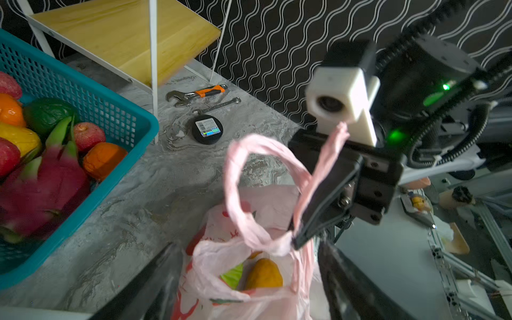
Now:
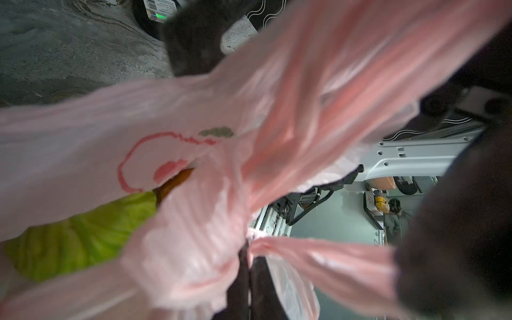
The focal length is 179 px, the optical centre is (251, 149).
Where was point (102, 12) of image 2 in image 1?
[179, 144]
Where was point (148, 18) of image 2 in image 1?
[202, 136]
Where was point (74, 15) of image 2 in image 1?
[169, 153]
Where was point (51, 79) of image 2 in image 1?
[169, 194]
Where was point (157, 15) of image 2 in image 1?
[206, 132]
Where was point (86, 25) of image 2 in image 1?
[175, 156]
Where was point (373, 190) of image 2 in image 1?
[408, 192]
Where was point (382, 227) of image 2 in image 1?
[432, 226]
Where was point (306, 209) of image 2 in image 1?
[342, 228]
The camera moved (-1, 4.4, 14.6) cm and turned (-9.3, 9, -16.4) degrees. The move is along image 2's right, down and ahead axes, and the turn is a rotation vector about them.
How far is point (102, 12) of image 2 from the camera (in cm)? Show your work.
Same point in image 1: (179, 144)
Lens distortion: small, but non-square pixels can throw off triangulation
Depth by eye ~ 25.6 cm
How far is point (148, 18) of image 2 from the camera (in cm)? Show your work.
Same point in image 1: (202, 136)
Lens distortion: small, but non-square pixels can throw off triangulation
Depth by eye ~ 27.6 cm
